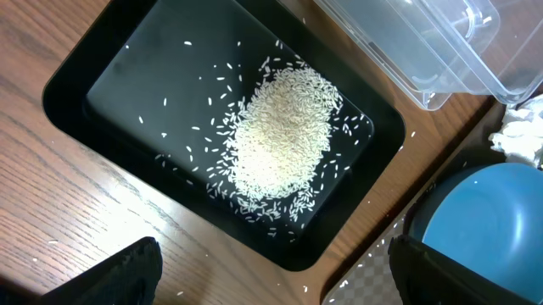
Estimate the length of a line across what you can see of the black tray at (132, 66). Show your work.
Real span: about 27.7 cm
Opposite edges: (96, 20), (368, 190)
Apparent span = sqrt((368 - 96)^2 + (190 - 20)^2) = 321 px
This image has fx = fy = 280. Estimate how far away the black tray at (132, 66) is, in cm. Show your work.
Distance = focal length * real span / apparent span = 280 * 27.7 / 321 = 24.2 cm
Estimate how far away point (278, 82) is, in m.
0.273
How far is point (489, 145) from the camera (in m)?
0.333
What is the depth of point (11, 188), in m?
0.240
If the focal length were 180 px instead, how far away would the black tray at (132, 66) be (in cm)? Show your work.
Distance = focal length * real span / apparent span = 180 * 27.7 / 321 = 15.5 cm
